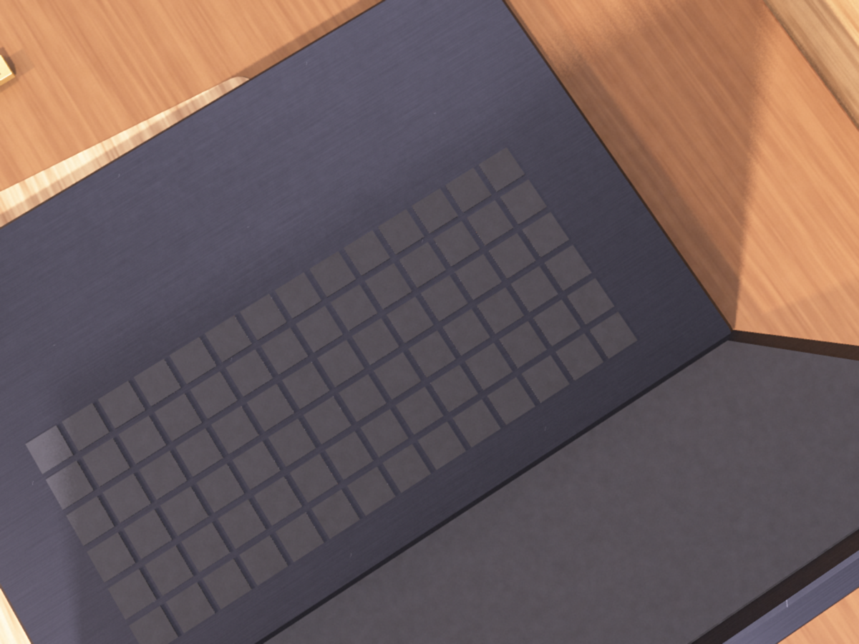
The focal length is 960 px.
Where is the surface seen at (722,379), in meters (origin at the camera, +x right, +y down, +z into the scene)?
(0.121, 0.024, 0.396)

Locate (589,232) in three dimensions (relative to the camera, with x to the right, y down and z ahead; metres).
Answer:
(0.076, -0.043, 0.456)

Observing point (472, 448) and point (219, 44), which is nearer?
point (472, 448)

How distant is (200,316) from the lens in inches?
17.70

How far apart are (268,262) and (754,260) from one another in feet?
0.769

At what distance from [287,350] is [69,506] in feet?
0.395

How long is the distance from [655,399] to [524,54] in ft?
0.590

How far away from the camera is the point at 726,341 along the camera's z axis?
439 millimetres

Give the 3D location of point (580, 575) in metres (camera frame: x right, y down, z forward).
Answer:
(0.048, 0.081, 0.305)

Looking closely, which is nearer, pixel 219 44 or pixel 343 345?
pixel 343 345

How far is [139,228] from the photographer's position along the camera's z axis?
1.496ft

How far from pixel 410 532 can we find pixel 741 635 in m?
0.221

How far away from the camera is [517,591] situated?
321 mm

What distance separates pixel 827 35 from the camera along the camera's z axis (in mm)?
528

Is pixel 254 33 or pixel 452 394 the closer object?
pixel 452 394

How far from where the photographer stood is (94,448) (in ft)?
1.444

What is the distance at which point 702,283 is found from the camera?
0.465 m

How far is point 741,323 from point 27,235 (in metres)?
0.343

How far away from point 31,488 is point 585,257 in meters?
0.276

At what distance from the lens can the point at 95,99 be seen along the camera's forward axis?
479 mm

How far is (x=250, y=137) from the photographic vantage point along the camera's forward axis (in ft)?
1.519
